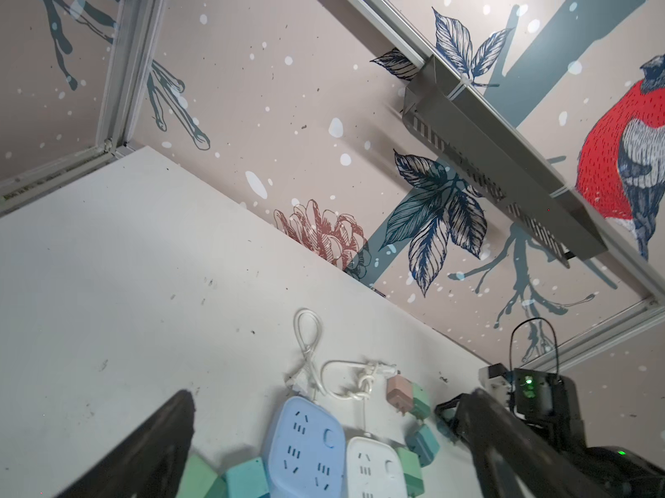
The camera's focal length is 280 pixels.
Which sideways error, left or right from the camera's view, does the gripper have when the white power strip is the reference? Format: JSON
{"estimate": "left"}

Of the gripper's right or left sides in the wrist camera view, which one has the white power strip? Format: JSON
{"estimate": "right"}

